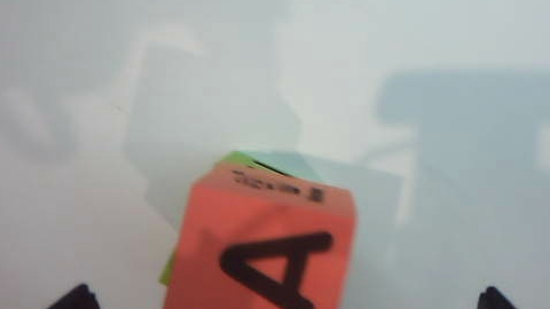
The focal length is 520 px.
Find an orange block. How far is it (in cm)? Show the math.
Pixel: (264, 253)
Edges: (177, 253), (341, 292)
Size in pixels = sqrt((341 - 177)^2 + (292 - 253)^2) = 169 px
True size ≈ 4.7 cm
Distance from the camera = focal length * true size / size in pixels = 520 * 4.7 / 169 = 14.5 cm
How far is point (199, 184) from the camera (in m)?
0.15
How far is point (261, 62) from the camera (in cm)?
24.1
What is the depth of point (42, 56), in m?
0.24
